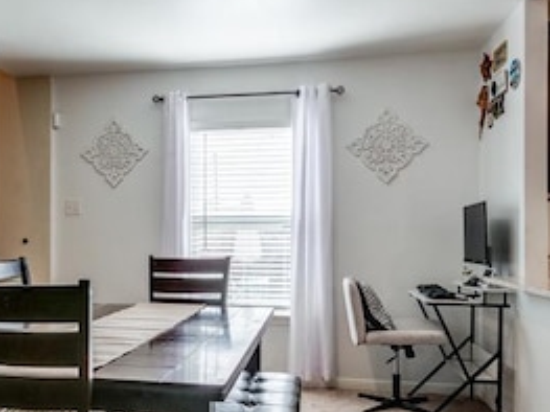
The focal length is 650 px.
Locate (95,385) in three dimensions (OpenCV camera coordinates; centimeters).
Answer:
(-45, 45, 158)

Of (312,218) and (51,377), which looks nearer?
(51,377)

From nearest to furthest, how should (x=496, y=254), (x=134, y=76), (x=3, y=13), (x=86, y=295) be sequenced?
(x=86, y=295) → (x=3, y=13) → (x=496, y=254) → (x=134, y=76)

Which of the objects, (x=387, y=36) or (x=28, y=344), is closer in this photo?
(x=28, y=344)

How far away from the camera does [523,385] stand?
3.73 metres

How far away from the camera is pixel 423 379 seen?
4.54 m

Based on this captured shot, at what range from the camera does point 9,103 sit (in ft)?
15.9

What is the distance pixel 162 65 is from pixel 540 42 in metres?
2.45

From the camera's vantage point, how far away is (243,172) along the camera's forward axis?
4806 millimetres

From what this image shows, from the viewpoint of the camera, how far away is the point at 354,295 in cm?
392

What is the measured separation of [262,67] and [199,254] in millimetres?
1434

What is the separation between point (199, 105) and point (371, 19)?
147cm

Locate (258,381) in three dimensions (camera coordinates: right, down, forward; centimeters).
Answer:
(-8, 73, 271)

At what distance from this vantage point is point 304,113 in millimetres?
4635

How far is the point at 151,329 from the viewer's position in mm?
2388

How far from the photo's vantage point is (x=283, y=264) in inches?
189

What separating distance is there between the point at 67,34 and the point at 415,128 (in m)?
2.42

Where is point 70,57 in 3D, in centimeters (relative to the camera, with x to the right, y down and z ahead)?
(-144, -104, 439)

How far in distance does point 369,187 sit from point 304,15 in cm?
144

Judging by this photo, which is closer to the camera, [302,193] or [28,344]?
[28,344]

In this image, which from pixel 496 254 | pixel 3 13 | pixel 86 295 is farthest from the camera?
pixel 496 254

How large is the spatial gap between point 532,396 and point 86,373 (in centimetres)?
284

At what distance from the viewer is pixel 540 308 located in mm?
3462
